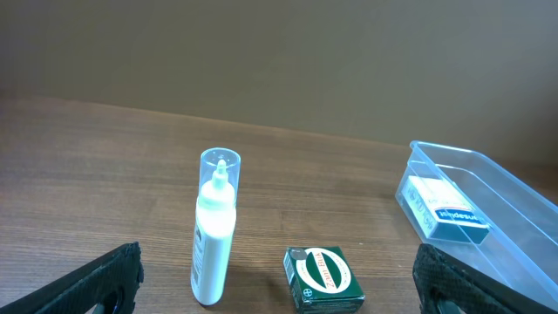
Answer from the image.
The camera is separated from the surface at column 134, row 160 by 422 millimeters.
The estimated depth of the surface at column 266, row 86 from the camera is 581 millimeters.
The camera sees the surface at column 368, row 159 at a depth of 584 millimeters.
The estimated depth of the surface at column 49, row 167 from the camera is 371 millimeters.
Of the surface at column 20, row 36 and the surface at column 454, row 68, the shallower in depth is the surface at column 20, row 36.
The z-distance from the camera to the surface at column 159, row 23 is 502 millimeters.
